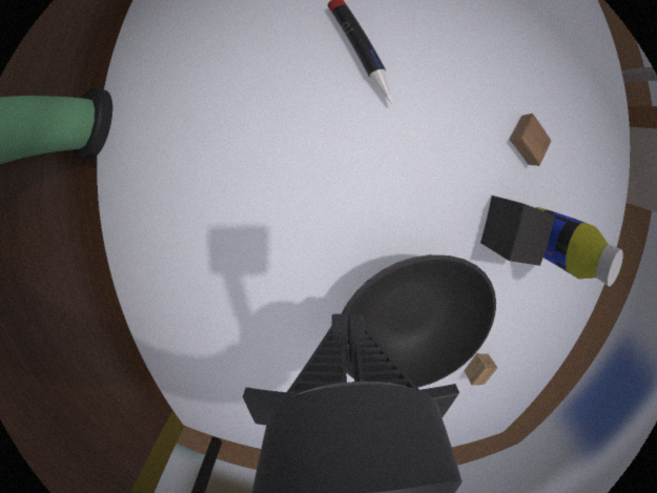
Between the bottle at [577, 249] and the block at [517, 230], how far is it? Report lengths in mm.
61 millimeters
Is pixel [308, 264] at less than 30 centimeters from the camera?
yes
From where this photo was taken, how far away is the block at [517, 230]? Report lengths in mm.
133 millimeters
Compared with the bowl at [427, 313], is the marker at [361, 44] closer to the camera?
yes
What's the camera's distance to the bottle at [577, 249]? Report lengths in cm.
10.4 centimeters
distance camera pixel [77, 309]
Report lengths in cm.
17.6 centimeters
